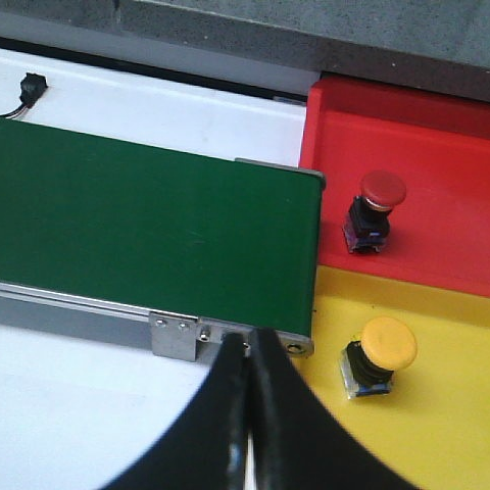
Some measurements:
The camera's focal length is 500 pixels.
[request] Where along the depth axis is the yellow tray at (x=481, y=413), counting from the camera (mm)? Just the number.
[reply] 387
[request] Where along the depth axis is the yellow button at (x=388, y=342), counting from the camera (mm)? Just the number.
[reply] 336
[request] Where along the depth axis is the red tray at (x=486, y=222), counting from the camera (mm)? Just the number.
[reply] 501
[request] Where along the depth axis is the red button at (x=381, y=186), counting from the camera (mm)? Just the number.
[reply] 412
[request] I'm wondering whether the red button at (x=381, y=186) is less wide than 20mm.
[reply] No.
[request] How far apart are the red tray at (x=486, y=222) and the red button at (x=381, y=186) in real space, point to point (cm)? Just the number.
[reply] 15.8
